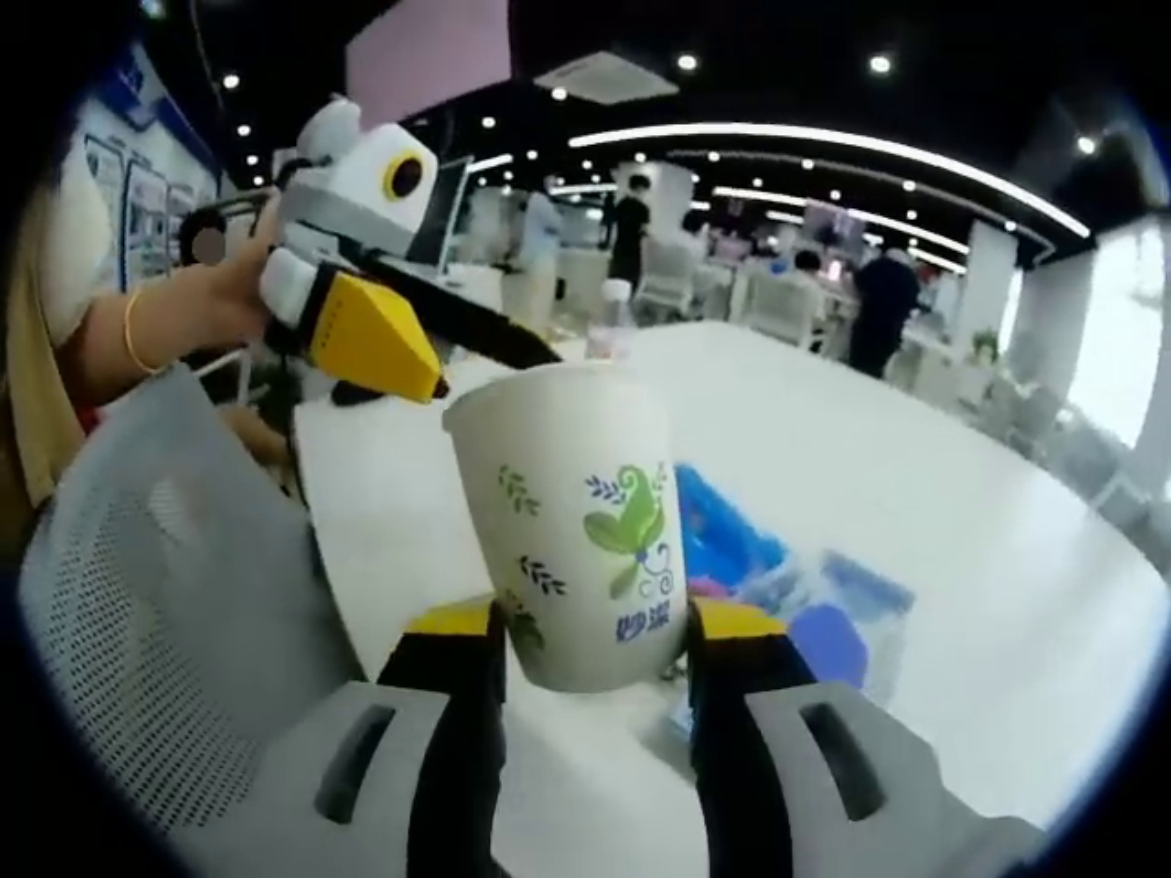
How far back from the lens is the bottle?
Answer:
44.2 cm
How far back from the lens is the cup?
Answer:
8.6 cm
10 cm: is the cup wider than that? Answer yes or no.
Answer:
no
